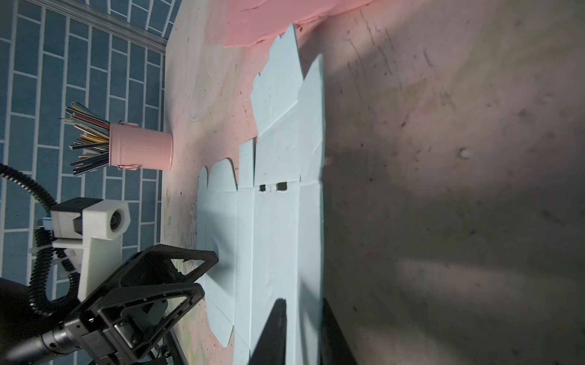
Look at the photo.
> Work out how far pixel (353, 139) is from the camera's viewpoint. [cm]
About 12.1 centimeters from the camera.
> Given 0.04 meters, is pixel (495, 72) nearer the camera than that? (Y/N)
N.
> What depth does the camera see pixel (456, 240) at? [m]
0.085 meters.
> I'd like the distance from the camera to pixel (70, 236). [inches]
It's roughly 7.2 inches from the lens.
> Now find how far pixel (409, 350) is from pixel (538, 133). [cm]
The distance is about 9.7 centimeters.
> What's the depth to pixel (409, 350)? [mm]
Roughly 97 millimeters.
